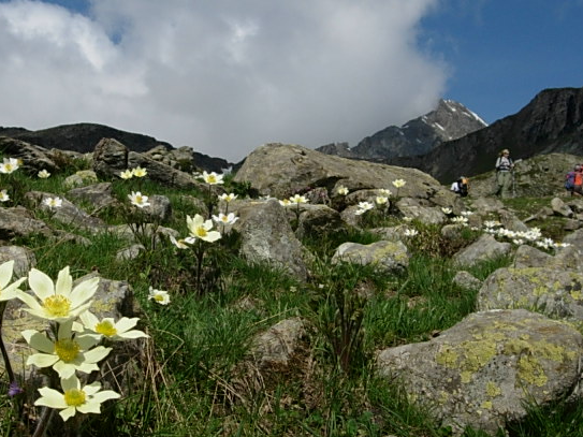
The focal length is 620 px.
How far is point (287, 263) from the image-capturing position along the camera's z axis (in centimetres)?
662

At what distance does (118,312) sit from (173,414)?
26.3 inches

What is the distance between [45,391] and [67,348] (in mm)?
177

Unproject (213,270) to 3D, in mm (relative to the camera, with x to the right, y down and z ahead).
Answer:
(-710, 462, 5530)

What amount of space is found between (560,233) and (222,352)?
12865 mm

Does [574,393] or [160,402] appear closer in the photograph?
[160,402]

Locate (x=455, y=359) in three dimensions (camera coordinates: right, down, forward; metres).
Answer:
(1.03, 0.89, 4.10)

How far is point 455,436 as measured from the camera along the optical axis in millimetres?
3802

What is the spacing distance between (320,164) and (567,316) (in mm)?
10949

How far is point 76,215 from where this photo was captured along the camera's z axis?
7276 millimetres

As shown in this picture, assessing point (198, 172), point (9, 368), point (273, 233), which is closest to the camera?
point (9, 368)

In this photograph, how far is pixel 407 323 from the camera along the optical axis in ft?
16.5

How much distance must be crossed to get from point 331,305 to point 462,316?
1.74m

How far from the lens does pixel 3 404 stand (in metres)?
2.84

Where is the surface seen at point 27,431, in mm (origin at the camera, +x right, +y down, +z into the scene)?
(-1242, 1001, 2806)

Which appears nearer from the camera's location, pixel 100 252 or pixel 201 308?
pixel 201 308

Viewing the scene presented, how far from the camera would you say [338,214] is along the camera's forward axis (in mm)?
10019

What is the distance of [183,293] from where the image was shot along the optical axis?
511 cm

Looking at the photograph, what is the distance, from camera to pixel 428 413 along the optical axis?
12.7ft

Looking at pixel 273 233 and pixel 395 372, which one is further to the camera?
pixel 273 233

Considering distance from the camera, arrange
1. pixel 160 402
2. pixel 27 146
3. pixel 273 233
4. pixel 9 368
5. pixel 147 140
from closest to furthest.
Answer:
pixel 9 368
pixel 160 402
pixel 273 233
pixel 27 146
pixel 147 140

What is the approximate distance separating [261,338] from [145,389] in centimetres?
106

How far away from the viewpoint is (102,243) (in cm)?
581
